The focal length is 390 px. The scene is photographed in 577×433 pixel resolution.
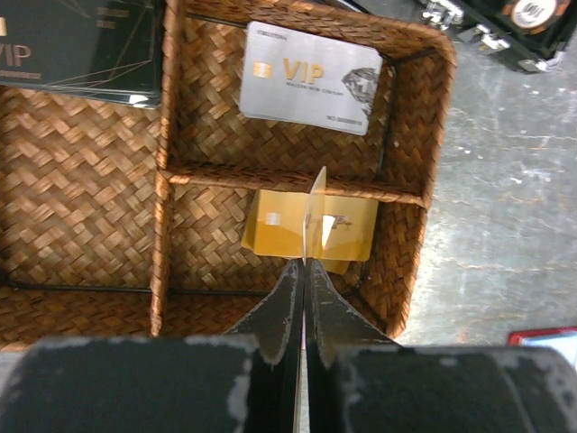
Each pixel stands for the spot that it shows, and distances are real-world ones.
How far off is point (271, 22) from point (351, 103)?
70mm

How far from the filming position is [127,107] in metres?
0.257

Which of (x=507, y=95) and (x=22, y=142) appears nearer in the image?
(x=22, y=142)

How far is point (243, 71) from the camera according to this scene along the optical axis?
0.241m

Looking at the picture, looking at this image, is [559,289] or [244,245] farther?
[559,289]

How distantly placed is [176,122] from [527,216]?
30.5 centimetres

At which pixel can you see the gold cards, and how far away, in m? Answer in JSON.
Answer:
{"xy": [273, 230], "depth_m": 0.267}

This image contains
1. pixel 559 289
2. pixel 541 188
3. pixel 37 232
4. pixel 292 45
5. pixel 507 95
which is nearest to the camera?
pixel 292 45

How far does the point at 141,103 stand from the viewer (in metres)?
0.225

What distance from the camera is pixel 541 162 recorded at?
0.328m

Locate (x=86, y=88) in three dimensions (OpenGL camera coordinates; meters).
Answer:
(-0.106, 0.067, -0.211)

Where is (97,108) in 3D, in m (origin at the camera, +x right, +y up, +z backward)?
(-0.120, 0.068, -0.253)

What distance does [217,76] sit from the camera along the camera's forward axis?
0.857 feet

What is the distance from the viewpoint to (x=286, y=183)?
21.0 cm

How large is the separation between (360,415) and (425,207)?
212 mm

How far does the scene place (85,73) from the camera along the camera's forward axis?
20.9cm

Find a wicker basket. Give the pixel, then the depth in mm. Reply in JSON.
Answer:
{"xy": [413, 135], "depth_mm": 247}

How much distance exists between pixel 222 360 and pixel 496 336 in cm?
40.2

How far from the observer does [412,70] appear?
0.250m
